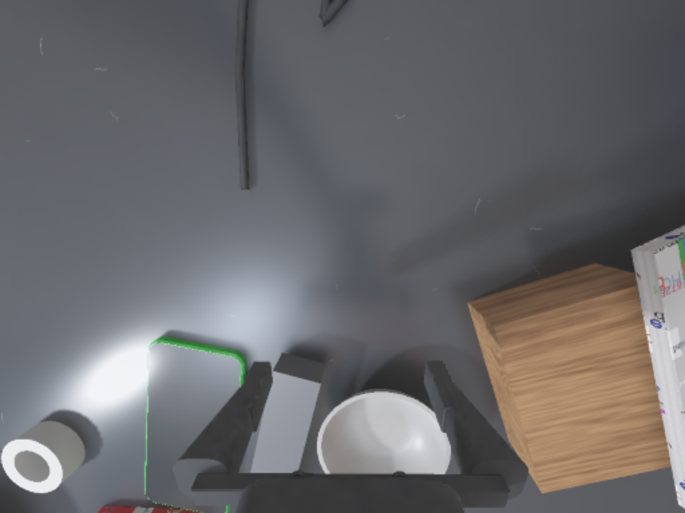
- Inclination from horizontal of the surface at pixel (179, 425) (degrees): 0
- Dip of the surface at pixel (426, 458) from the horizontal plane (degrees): 54
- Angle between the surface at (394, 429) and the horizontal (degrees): 0
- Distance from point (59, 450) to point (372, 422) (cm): 26.1
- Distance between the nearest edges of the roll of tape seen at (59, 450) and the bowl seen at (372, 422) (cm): 21.9
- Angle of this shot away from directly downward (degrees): 12
